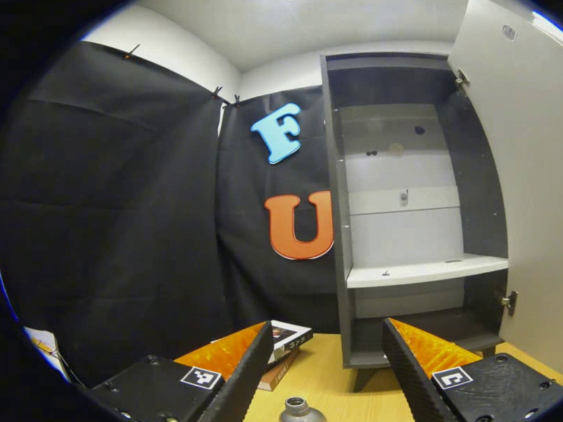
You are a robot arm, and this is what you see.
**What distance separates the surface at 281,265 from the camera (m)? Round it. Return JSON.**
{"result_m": 0.84}

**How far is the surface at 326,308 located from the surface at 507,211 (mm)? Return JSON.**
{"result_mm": 689}

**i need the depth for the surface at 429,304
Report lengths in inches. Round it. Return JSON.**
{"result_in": 19}

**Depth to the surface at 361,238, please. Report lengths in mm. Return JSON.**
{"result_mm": 591}

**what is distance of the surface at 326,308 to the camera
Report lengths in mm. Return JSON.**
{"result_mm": 744}

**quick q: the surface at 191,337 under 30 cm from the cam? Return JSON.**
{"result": false}

